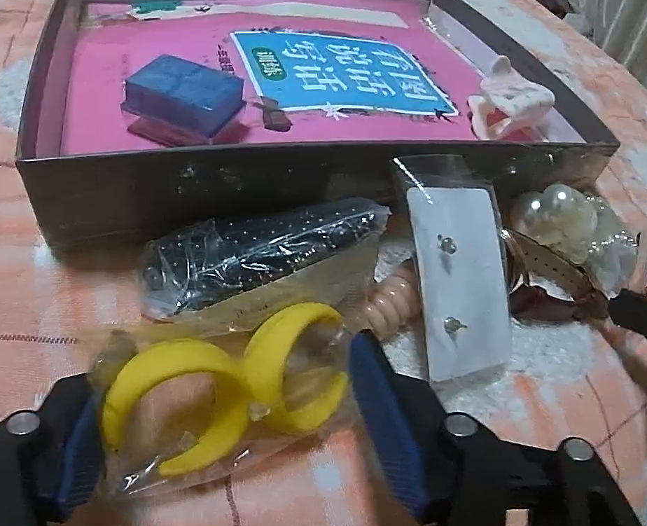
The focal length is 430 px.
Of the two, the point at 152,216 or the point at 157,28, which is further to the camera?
the point at 157,28

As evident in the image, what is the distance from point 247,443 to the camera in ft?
0.355

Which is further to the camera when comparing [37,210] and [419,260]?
[419,260]

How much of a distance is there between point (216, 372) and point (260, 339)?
0.015 meters

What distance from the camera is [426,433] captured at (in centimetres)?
8.1

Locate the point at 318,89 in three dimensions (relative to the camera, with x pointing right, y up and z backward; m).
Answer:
(0.000, 0.089, -0.209)

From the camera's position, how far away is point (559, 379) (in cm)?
15.8

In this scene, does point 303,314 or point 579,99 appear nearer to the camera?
point 303,314

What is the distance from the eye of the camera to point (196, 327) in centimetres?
11.3

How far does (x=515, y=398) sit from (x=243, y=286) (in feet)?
0.361

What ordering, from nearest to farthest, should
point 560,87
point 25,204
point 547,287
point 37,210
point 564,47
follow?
point 37,210
point 25,204
point 547,287
point 560,87
point 564,47

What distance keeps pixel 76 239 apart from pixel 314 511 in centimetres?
11.2

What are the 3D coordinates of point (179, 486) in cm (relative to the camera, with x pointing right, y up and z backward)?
(-3.5, -6.1, -9.9)

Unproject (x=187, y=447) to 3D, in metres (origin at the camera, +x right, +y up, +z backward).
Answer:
(-0.033, -0.048, -0.099)

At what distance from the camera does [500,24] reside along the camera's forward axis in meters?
0.435

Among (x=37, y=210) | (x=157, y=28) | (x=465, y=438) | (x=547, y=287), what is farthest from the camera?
(x=157, y=28)

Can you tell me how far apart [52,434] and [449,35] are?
381mm

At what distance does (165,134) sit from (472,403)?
6.08 inches

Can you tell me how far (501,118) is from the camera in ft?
0.739

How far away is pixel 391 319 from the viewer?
0.141 metres

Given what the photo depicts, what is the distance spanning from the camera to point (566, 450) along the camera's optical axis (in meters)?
0.072

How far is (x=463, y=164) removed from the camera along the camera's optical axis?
150mm
